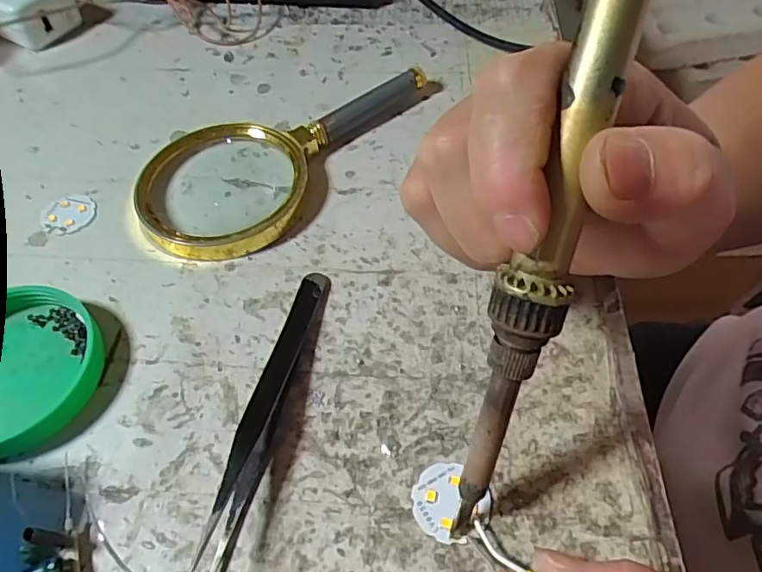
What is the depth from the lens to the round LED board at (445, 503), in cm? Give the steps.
Edge pixels: (450, 462), (450, 544)
True size parallel to the image plane ~ 2.6 cm
Size in the image = 544 - 462 = 82 px
Focal length ~ 550 px
Depth = focal length * true size / size in the image = 550 * 2.6 / 82 = 17.4 cm
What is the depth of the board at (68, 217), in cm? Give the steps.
Edge pixels: (41, 223), (97, 206)
True size parallel to the image plane ~ 2.7 cm
Size in the image = sqrt((97 - 41)**2 + (223 - 206)**2) = 59 px
Depth = focal length * true size / size in the image = 550 * 2.7 / 59 = 25.2 cm
